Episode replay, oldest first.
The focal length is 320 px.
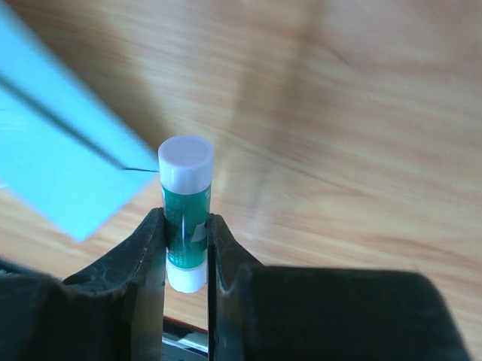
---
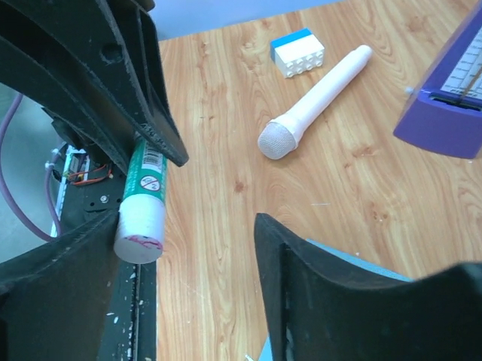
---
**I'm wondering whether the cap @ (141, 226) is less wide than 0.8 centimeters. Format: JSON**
{"value": false}

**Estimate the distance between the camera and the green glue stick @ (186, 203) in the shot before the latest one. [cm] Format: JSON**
{"value_cm": 11.7}

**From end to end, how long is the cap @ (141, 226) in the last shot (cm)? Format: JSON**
{"value_cm": 2.9}

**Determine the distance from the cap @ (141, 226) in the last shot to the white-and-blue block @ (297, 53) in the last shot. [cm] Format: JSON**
{"value_cm": 45.7}

